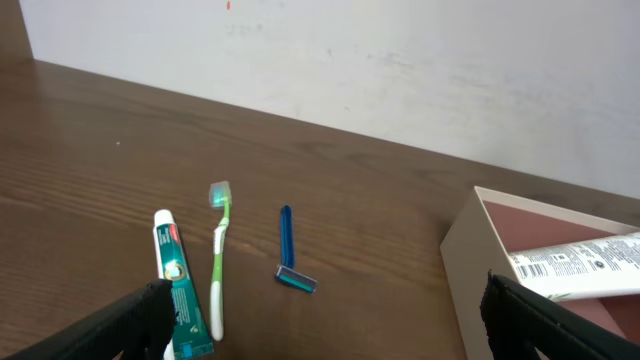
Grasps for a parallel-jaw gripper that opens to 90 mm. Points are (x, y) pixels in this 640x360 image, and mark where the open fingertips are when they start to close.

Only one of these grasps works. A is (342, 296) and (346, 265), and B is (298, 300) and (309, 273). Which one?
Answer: B

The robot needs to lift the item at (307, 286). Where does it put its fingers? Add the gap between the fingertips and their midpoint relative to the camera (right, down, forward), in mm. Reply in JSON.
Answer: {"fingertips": [[288, 297], [301, 269]], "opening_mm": 36, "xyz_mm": [-26, 94, 300]}

